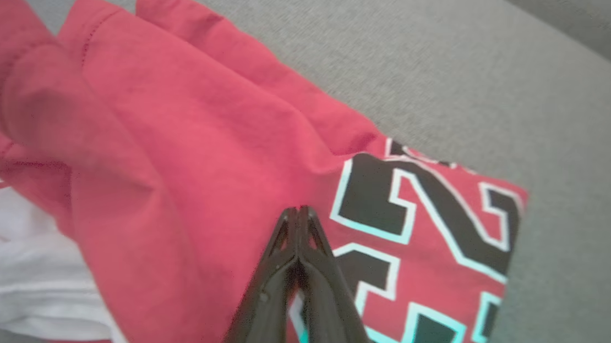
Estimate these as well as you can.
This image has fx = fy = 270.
* **the spot at pixel (249, 28) z distance from camera:** 0.18 m
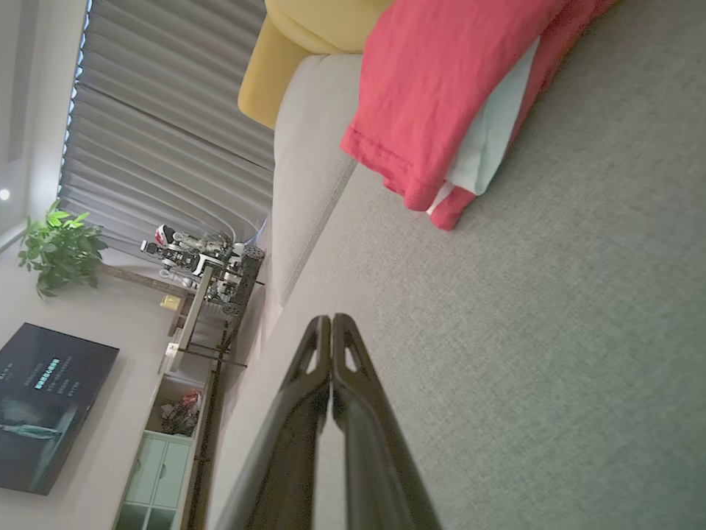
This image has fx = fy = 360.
* **the spot at pixel (74, 20) z distance from camera:** 2.65 m
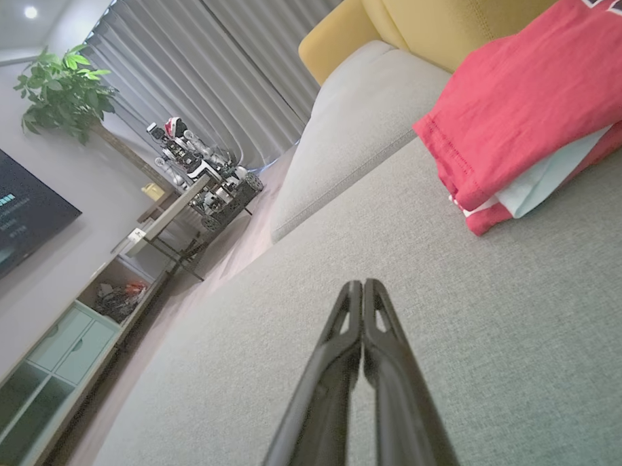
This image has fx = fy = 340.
* **the spot at pixel (184, 93) z distance from camera:** 3.65 m
